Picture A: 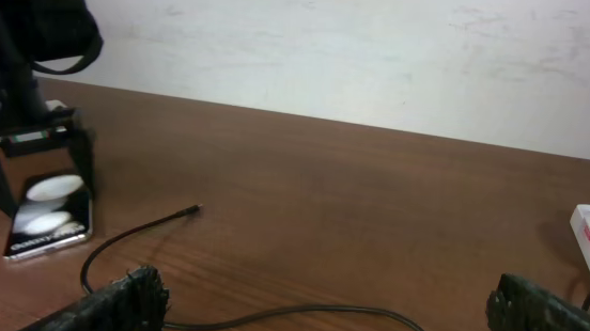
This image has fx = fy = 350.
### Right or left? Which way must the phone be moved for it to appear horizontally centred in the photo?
Right

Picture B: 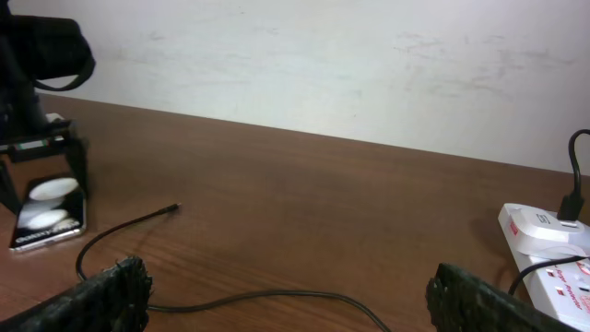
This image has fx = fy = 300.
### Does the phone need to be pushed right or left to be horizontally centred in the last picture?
Right

